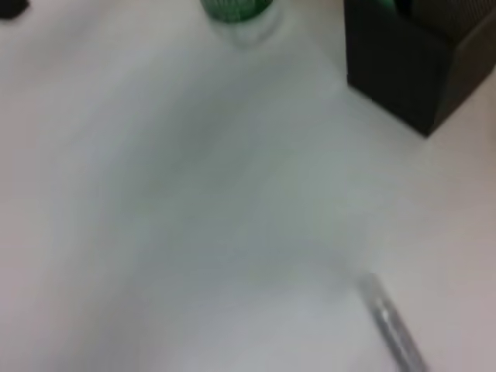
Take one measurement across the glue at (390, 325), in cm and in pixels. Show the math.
True span ≈ 1.5 cm
Edge pixels: (379, 332), (401, 320)
Apparent span = √((401 - 379)² + (332 - 320)²) = 25 px
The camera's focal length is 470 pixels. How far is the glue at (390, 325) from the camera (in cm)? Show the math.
Distance from the camera = focal length · true span / apparent span = 470 · 1.5 / 25 = 28.2 cm
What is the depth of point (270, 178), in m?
0.34
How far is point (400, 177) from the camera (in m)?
0.32
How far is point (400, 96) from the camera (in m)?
0.30
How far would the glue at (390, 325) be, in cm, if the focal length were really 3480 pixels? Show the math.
Distance from the camera = focal length · true span / apparent span = 3480 · 1.5 / 25 = 208.8 cm
